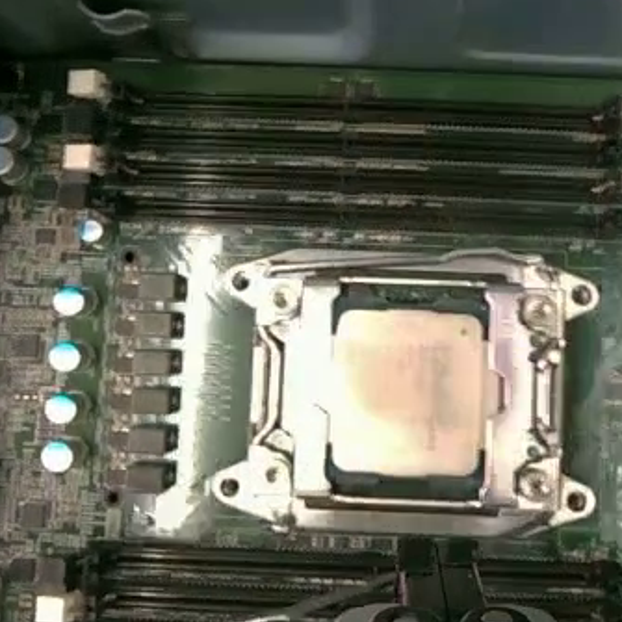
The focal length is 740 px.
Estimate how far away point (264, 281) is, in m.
0.202
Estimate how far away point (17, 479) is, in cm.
20.0
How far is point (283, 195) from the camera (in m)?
0.206
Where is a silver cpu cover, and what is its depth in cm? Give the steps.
Position in the image: (286, 392)
Edges: (253, 388), (565, 394)
Span in the image = sqrt((565 - 253)^2 + (394 - 388)^2) = 312 px
Actual span ≈ 8.4 cm
Depth = focal length * actual span / span in the image = 740 * 8.4 / 312 = 19.9 cm
